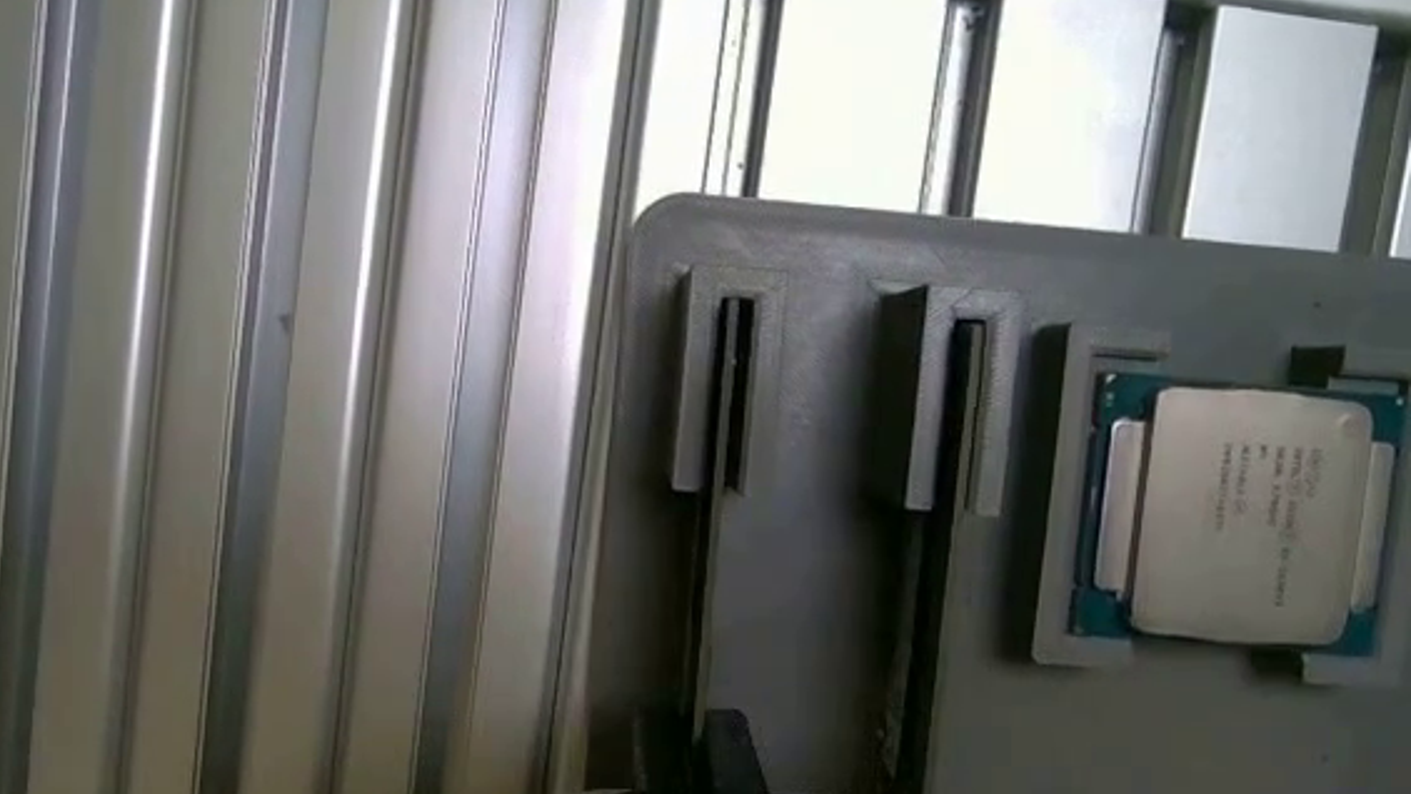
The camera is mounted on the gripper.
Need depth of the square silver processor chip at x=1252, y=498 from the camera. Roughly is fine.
0.16 metres

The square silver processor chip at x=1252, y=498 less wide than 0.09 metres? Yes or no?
yes

